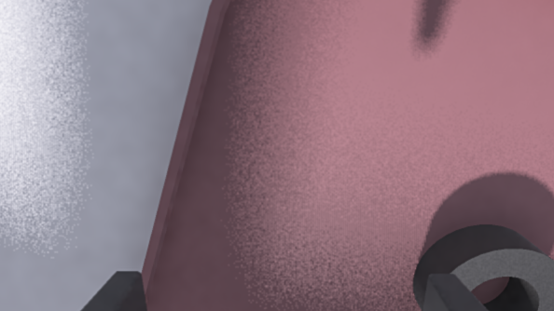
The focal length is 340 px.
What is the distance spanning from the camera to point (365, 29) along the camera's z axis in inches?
4.98

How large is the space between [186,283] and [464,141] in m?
0.14

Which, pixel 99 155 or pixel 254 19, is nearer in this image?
pixel 254 19

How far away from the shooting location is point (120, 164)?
0.15 m

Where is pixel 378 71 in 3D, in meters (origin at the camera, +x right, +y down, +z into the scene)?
(0.039, -0.033, 0.131)

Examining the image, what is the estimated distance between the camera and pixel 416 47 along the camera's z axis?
128 millimetres

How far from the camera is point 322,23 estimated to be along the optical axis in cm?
12.6

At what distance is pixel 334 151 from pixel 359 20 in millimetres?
51

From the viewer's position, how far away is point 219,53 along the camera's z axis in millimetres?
130

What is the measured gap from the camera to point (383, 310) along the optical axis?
0.545 feet

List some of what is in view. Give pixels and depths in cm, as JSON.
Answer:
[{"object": "tray", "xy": [361, 149], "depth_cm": 14.1}]

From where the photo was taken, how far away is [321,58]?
13.0 cm

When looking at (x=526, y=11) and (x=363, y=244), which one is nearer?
(x=526, y=11)

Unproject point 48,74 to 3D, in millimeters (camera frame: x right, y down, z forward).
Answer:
(-92, -33, 136)

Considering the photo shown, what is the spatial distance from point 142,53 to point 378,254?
0.13m

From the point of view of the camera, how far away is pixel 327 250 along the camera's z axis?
156 millimetres
